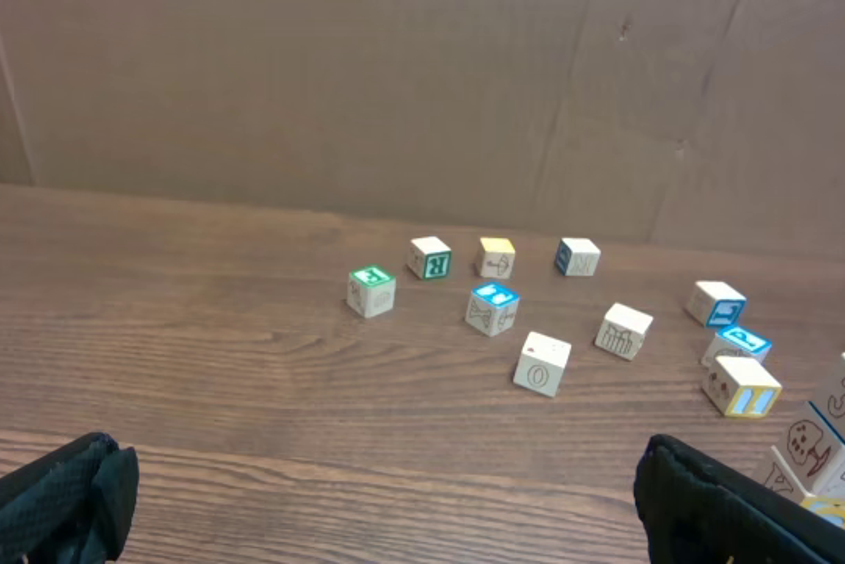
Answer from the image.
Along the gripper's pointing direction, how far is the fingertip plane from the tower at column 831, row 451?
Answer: about 0.099 m
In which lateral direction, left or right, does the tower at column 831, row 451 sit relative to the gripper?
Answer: right
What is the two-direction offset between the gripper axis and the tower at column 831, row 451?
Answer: right: 0.209 m, then down: 0.094 m
